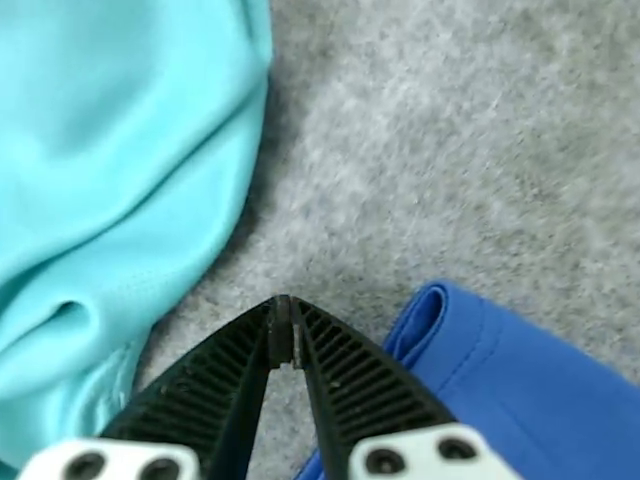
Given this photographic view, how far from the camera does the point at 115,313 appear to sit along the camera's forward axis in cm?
9.7

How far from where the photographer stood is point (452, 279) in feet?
0.41

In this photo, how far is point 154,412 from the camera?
3.32 inches

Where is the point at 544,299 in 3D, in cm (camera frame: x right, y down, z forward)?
(6.5, 1.8, 12.7)

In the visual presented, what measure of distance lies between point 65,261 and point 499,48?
0.363 ft

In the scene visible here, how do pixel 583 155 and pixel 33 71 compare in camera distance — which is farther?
pixel 583 155

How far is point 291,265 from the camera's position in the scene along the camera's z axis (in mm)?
120

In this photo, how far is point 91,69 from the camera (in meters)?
0.09

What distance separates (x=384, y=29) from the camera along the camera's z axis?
0.11m

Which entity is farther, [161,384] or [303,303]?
[303,303]

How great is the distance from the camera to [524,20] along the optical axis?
0.11m

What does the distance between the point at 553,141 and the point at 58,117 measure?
11.5 centimetres

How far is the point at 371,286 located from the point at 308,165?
1.45 inches

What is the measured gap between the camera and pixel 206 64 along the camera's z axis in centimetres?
8.6

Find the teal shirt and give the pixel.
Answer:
(111, 151)

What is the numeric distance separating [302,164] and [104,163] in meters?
0.04

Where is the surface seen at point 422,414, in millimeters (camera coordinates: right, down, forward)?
(21, 33, 83)
